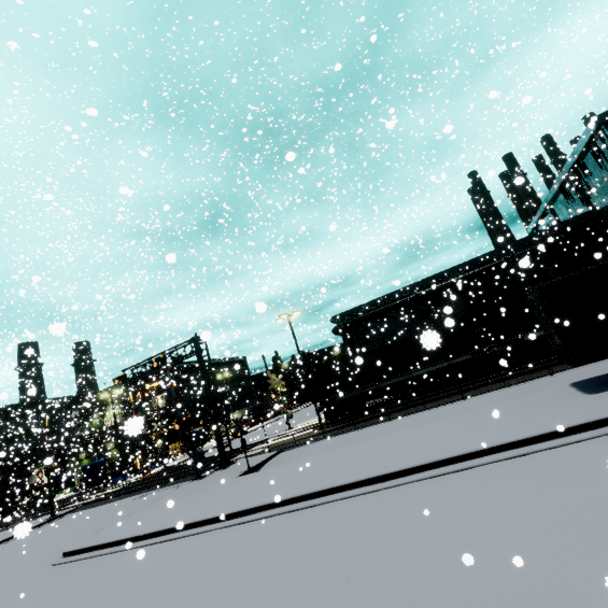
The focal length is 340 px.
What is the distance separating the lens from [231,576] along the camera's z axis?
303 inches

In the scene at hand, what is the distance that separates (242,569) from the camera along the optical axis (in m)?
7.83

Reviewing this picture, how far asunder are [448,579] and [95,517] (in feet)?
84.0

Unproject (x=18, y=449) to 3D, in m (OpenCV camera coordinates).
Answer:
(-41.89, 21.33, 53.14)

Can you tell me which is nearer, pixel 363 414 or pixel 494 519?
pixel 494 519

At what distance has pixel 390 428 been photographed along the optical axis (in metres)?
17.3

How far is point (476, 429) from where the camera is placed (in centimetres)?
1114

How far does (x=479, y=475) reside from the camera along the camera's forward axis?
8293 millimetres

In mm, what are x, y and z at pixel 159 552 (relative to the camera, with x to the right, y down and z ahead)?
(-4416, 7646, 11125)

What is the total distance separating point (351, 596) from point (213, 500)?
34.1 ft

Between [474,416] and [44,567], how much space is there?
58.4 ft

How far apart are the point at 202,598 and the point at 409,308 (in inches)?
1500

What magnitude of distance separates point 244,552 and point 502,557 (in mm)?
6117

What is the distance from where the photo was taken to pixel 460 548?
572cm

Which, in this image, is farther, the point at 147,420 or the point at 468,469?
the point at 147,420

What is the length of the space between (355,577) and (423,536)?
1.45 m

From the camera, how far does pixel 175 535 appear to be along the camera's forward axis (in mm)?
12047

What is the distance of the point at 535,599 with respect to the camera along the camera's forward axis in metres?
4.18

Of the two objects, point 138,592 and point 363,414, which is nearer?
point 138,592

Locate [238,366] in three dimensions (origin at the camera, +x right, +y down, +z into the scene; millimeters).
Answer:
(-1605, 1537, 8658)

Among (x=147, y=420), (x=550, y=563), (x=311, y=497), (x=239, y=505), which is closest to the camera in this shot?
(x=550, y=563)

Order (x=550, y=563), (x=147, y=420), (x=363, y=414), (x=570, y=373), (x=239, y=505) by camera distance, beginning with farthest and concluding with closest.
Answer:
(x=147, y=420) → (x=363, y=414) → (x=570, y=373) → (x=239, y=505) → (x=550, y=563)

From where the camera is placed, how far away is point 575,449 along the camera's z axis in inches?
308
